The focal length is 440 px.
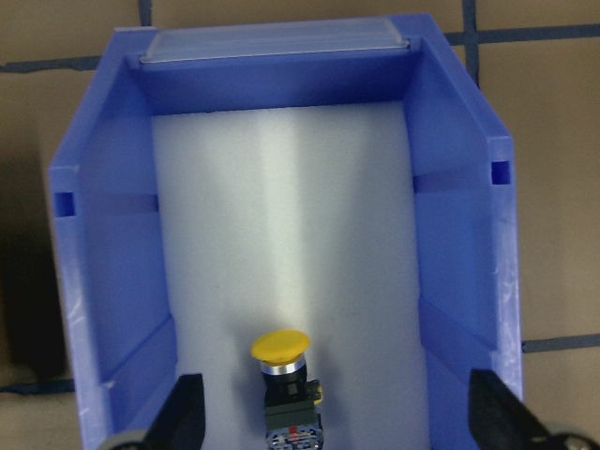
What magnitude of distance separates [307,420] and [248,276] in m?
0.10

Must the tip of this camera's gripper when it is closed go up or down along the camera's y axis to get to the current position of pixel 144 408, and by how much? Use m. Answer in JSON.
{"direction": "down", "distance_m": 0.041}

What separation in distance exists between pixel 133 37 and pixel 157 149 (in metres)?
0.07

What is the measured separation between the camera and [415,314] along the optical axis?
30.3 cm

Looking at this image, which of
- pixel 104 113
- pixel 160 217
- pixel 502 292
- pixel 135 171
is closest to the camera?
pixel 502 292

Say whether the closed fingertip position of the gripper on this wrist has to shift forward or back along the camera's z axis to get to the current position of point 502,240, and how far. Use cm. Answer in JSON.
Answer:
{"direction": "forward", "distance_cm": 3.6}

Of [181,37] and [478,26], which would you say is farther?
[478,26]

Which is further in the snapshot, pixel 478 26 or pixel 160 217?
pixel 478 26

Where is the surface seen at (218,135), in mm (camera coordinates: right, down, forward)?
(-56, -61, 295)

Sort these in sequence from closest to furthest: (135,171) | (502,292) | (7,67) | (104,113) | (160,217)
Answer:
(502,292), (104,113), (135,171), (160,217), (7,67)

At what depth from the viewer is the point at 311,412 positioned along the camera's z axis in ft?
0.89

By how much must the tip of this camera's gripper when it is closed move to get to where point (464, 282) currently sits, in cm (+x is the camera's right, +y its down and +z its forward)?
(7.4, -2.7, 7.1)

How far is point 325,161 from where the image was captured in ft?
0.98

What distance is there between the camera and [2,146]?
1.053 feet

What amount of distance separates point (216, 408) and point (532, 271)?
256mm

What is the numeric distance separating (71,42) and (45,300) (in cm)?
19.2

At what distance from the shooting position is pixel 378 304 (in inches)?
11.90

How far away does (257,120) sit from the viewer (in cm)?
29.5

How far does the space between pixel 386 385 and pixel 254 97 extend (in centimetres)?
21.6

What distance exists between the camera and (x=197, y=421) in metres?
0.14

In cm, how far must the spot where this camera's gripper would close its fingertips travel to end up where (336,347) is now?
14.6

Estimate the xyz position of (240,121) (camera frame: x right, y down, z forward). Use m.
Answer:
(-0.042, -0.070, 0.295)

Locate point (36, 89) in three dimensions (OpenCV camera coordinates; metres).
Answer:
(-0.196, -0.100, 0.319)

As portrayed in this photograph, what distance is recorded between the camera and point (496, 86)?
0.33 m

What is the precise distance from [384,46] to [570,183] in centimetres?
18.7

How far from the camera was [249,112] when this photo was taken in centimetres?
29.5
